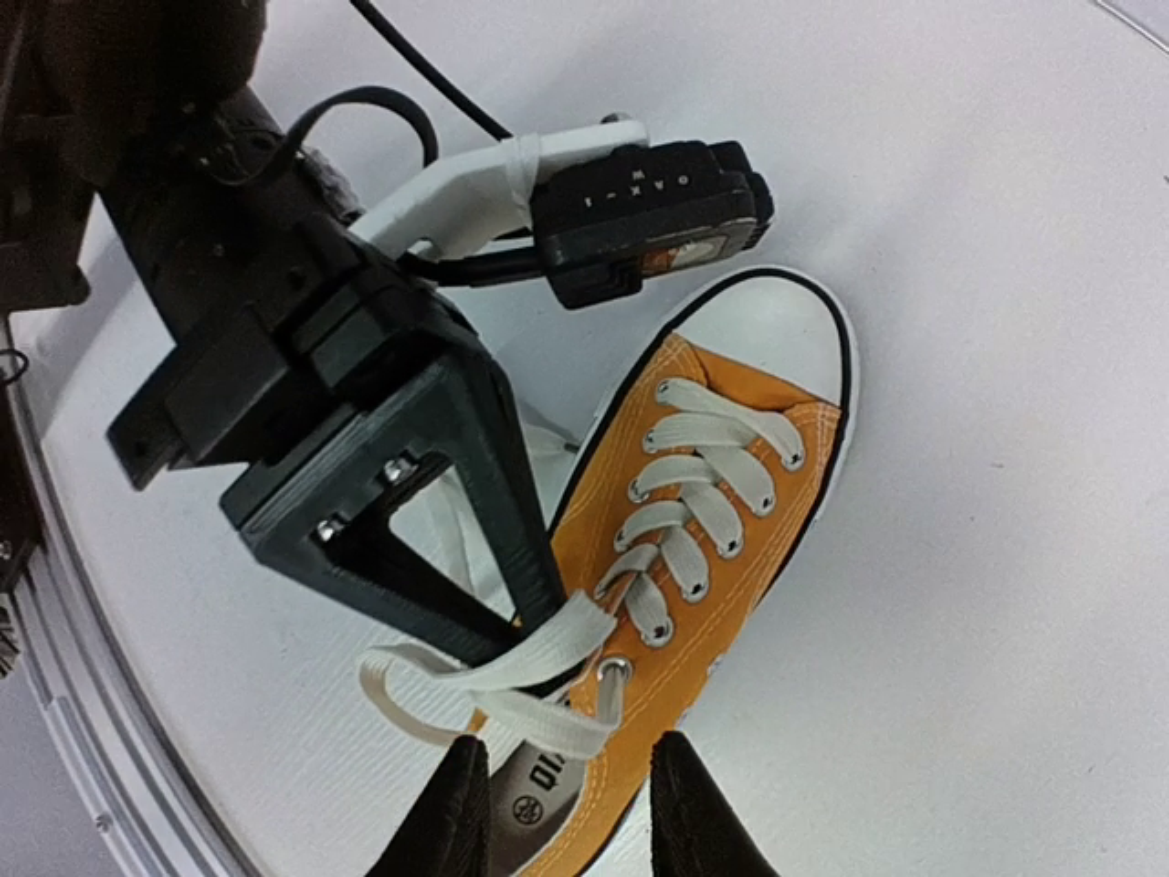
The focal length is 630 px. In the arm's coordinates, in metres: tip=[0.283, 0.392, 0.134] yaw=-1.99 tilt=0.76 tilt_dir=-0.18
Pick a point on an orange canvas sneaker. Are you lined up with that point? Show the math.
Orange canvas sneaker: pixel (704, 503)
Spot straight below the gripper: (641, 694)
Gap right in the picture ≈ 0.019 m
Gap up in the picture ≈ 0.054 m
Picture right, in the arm's axes = (cos(yaw), sin(yaw)) = (cos(-1.99), sin(-1.99)) = (-0.407, -0.913)
Picture up, in the arm's axes = (-sin(yaw), cos(yaw)) = (0.913, -0.407)
Move = gap right × picture right + gap up × picture up = 0.019 × (-0.407, -0.913) + 0.054 × (0.913, -0.407) = (0.042, -0.039) m
Goal = tip + move = (0.283, 0.392) + (0.042, -0.039) = (0.325, 0.353) m
Distance to move = √(0.042² + (-0.039)²) = 0.057 m
Lined up (within 0.02 m)? 0.057 ≥ 0.02, so no
